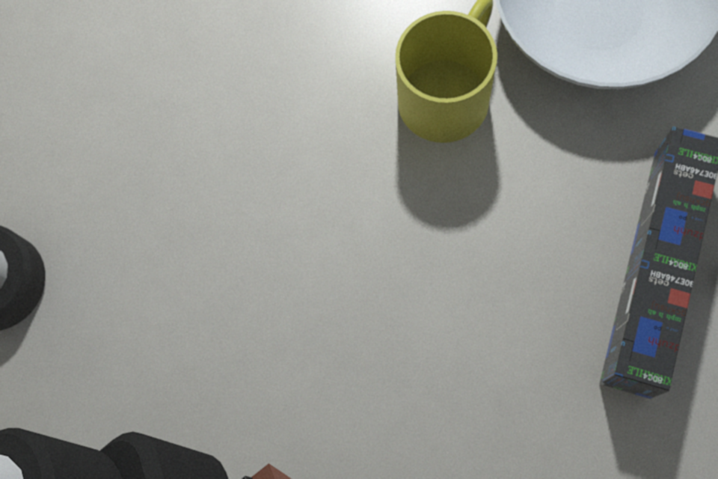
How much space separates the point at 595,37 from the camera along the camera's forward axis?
28.65 inches

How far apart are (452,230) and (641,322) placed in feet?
0.53

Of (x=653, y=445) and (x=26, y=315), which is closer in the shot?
(x=653, y=445)

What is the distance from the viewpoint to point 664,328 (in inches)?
24.02

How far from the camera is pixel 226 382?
0.68m

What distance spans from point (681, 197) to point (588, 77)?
13.0 cm

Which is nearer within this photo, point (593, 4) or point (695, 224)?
point (695, 224)

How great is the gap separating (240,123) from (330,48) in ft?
0.33

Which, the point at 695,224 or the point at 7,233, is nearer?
the point at 695,224

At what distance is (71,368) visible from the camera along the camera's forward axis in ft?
2.25

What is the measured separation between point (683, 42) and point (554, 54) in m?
0.10

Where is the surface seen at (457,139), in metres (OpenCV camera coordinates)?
(0.079, -0.080, 0.713)

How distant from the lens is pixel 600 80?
70.0 cm

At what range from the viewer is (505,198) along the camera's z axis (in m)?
0.70

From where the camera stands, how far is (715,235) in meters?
0.68

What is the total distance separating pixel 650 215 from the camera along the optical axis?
64.0 centimetres

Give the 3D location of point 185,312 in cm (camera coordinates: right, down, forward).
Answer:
(-13.5, 5.7, 69.2)

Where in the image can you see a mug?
(446, 72)
